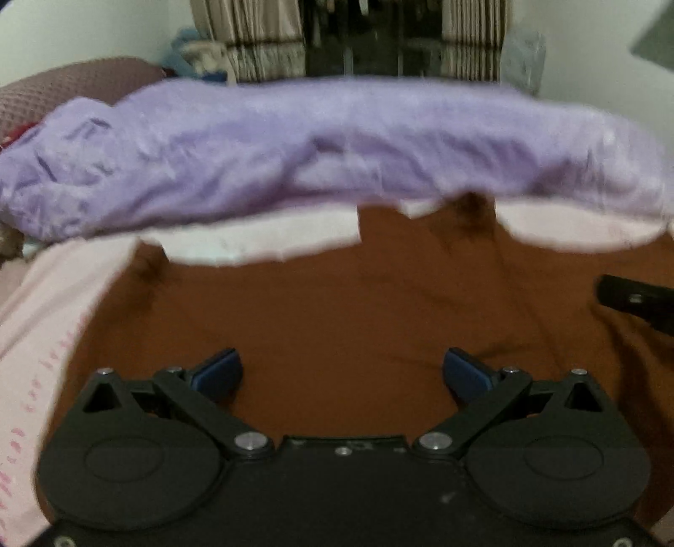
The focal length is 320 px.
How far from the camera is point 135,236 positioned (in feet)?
1.217

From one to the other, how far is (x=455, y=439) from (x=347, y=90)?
735mm

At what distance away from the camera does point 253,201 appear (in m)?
0.386

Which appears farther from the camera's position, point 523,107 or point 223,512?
point 523,107

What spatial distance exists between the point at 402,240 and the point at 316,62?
125.09 inches

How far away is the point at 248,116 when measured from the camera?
1.811 feet

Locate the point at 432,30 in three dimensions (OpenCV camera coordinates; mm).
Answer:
(809, -2372, 2266)

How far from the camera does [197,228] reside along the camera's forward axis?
377mm

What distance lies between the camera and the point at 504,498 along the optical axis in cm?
4.0

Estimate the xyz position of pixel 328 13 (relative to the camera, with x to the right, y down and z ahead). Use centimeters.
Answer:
(-17.5, -239.4, 211.4)

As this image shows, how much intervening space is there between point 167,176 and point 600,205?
636mm

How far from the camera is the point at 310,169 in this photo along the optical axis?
39.8 cm

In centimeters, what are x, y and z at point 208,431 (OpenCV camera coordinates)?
(-3.3, 3.6, 6.3)

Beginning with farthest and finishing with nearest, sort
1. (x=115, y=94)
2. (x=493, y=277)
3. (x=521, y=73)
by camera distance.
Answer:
1. (x=521, y=73)
2. (x=115, y=94)
3. (x=493, y=277)

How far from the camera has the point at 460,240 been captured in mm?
237

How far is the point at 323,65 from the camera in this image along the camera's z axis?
8.625ft

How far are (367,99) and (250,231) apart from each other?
0.397 m

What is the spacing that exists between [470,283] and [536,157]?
31.6 cm

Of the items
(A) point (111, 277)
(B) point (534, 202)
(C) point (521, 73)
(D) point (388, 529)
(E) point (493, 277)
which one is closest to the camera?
(D) point (388, 529)

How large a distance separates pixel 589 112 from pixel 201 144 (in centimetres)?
83.6

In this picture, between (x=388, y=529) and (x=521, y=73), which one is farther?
(x=521, y=73)

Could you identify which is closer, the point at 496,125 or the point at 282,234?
the point at 282,234

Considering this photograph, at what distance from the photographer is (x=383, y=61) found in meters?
2.661
